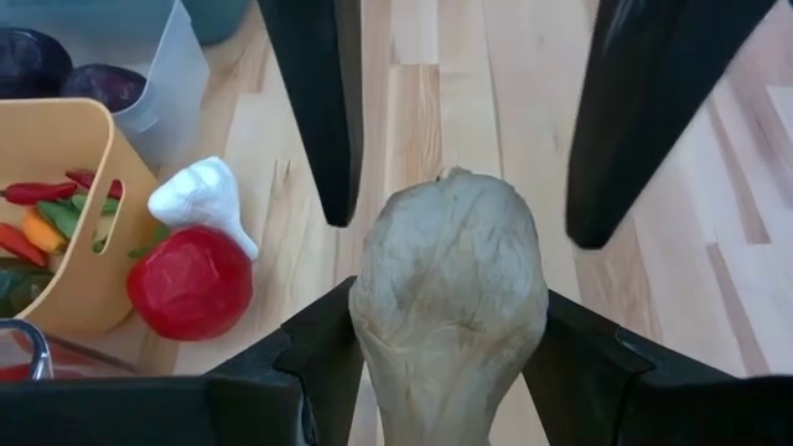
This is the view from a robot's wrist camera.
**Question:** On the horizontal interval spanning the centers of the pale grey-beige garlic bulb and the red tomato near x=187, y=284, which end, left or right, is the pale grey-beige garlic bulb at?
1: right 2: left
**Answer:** 1

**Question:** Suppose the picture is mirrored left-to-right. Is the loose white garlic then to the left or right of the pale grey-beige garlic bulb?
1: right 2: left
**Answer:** 1

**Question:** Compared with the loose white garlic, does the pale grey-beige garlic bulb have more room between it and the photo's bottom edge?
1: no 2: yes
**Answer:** 1

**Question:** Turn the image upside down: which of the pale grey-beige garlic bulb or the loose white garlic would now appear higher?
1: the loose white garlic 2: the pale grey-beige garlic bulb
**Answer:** 2

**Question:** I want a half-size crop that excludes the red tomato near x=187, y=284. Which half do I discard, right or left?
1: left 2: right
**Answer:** 1

